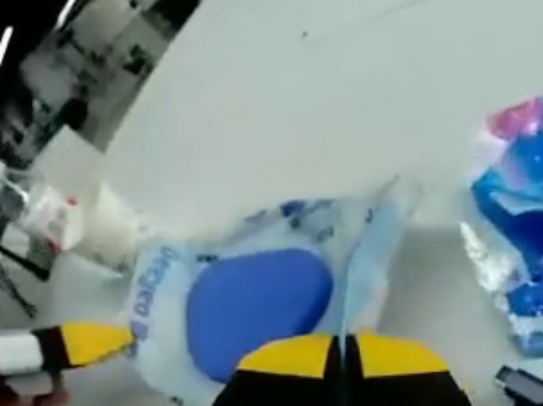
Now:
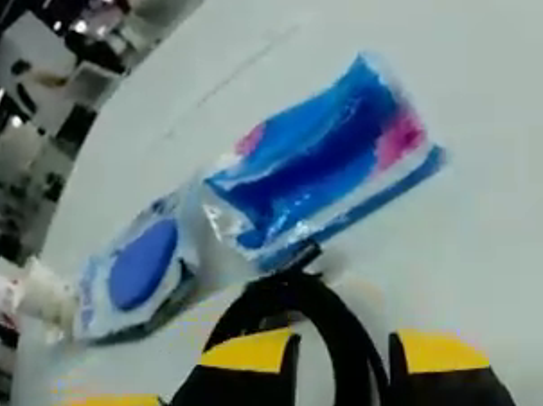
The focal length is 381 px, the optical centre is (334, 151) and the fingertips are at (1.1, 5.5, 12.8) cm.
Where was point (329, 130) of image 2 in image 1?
out of view
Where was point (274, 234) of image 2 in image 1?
out of view
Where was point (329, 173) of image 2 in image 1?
out of view
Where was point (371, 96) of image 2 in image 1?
out of view
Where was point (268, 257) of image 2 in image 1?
out of view
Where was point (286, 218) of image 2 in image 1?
out of view
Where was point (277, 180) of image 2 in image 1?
out of view
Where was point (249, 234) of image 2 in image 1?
[522, 291]
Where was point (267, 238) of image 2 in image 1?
out of view
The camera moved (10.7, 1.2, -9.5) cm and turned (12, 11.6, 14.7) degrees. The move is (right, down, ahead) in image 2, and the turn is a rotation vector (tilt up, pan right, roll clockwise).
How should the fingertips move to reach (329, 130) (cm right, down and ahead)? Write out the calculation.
In image 1: out of view, so can't triangulate
Depth by eye ≈ 20.8 cm
Right of the camera = (x - centre x) × depth / focal length = (329 - 334) × 20.8 / 381 = -0.3 cm
Down from the camera = (y - centre y) × depth / focal length = (130 - 151) × 20.8 / 381 = -1.1 cm
From the fingertips = (right, down, depth) - fingertips = (-0.3, -1.1, 20.8) - (1.1, 5.5, 12.8) = (-1.4, -6.6, 8.0) cm
Between the fingers? no
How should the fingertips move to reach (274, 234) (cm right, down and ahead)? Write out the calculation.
In image 1: out of view, so can't triangulate
Depth by eye ≈ 21.1 cm
Right of the camera = (x - centre x) × depth / focal length = (274 - 334) × 21.1 / 381 = -3.3 cm
Down from the camera = (y - centre y) × depth / focal length = (234 - 151) × 21.1 / 381 = 4.6 cm
From the fingertips = (right, down, depth) - fingertips = (-3.3, 4.6, 21.1) - (1.1, 5.5, 12.8) = (-4.4, -0.9, 8.3) cm
Between the fingers? no
